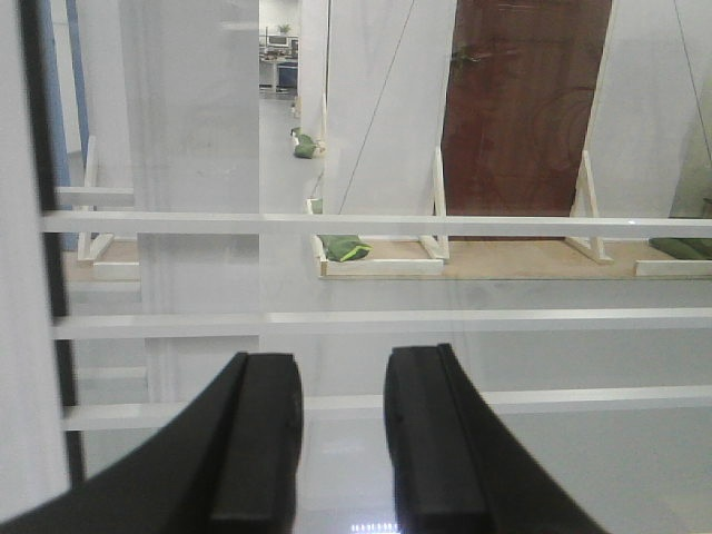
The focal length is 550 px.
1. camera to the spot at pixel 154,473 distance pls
0.082m
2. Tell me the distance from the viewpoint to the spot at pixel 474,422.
0.092m
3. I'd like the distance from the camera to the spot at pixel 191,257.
0.375m
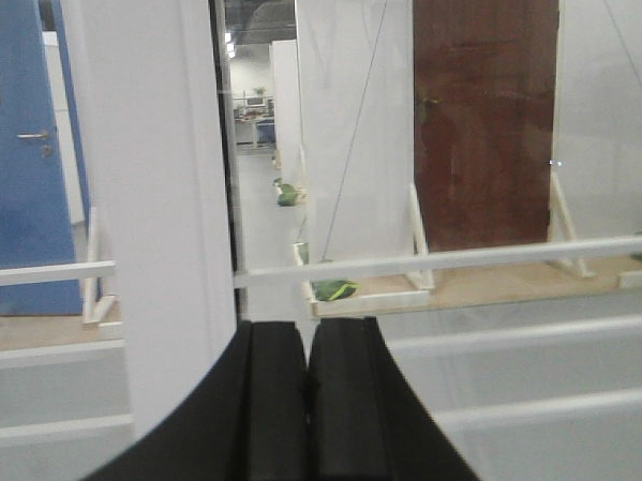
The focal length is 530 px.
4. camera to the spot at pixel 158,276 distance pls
0.371m
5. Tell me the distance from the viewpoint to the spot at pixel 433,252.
0.412m
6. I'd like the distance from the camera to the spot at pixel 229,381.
0.094m
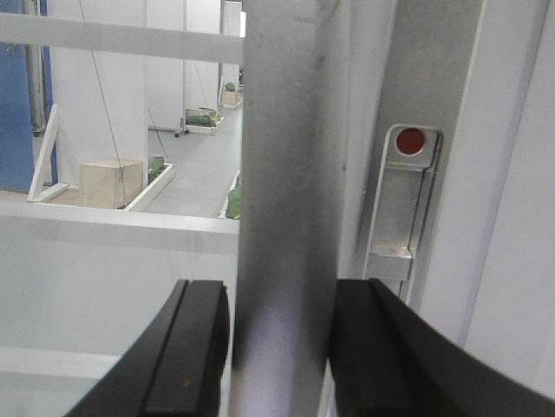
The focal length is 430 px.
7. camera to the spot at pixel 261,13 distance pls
0.086m
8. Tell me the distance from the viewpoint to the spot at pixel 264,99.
0.089m
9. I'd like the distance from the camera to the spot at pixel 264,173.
0.092m
